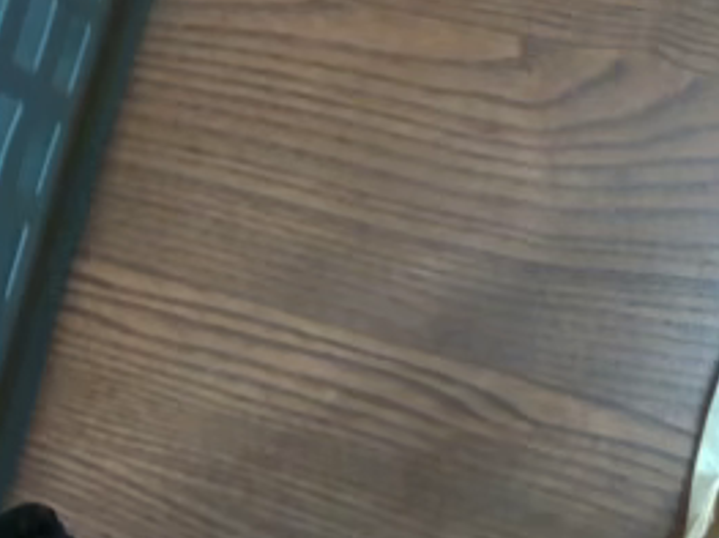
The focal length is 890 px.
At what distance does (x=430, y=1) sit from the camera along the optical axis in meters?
0.343

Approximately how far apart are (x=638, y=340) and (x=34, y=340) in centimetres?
22.1

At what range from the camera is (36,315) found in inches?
13.85

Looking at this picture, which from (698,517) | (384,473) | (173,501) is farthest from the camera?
(173,501)

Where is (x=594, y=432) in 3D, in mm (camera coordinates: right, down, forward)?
(81, 56, 297)

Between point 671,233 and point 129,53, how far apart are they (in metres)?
0.224

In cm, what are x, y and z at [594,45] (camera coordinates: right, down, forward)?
(8.7, -8.4, 31.9)

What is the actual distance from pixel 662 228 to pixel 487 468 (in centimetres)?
10.4

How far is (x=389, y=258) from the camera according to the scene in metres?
0.331

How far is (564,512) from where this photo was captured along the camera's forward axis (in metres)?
0.296

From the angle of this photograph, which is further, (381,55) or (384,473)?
(381,55)

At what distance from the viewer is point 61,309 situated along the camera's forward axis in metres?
0.370

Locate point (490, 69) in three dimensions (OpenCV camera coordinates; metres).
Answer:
(0.050, -0.075, 0.331)

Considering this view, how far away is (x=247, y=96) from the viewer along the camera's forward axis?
1.185ft

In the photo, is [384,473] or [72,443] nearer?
[384,473]

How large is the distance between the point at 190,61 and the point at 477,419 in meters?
0.184

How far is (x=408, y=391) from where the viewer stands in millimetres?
320

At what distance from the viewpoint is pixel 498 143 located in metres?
0.325

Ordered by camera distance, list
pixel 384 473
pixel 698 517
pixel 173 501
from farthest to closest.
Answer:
pixel 173 501 > pixel 384 473 > pixel 698 517

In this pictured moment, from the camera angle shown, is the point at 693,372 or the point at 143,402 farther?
the point at 143,402

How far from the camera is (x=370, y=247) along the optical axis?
1.096 ft

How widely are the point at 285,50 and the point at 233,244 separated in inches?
3.11

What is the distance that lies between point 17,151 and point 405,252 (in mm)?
131
